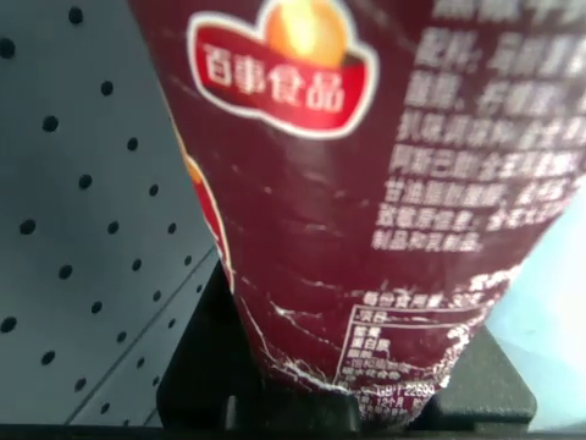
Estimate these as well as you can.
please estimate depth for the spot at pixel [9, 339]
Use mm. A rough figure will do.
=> about 136 millimeters
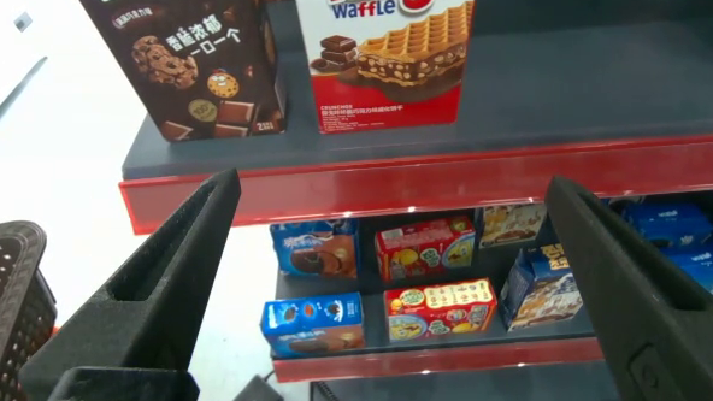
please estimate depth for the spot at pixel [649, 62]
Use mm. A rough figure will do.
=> about 303 millimeters
